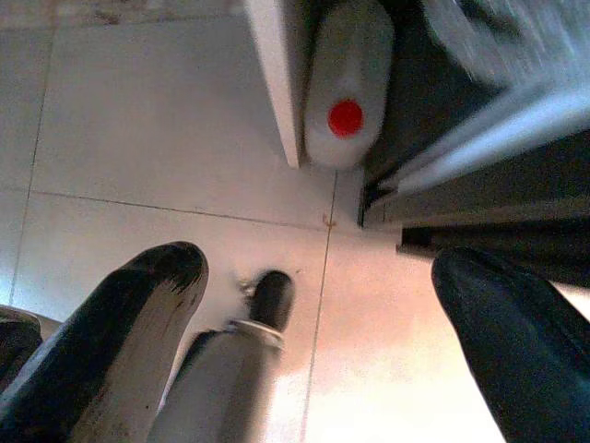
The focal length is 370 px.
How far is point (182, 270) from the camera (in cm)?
8.6
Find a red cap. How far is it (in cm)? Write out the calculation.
Position in the image: (345, 115)
Edges: (337, 102), (353, 134)
Span in pixels = √((353 - 337)² + (134 - 102)²) = 36 px
Actual span ≈ 4.4 cm
Depth = focal length × actual span / span in pixels = 370 × 4.4 / 36 = 45.2 cm
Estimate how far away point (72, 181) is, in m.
0.705
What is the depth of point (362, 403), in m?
0.645
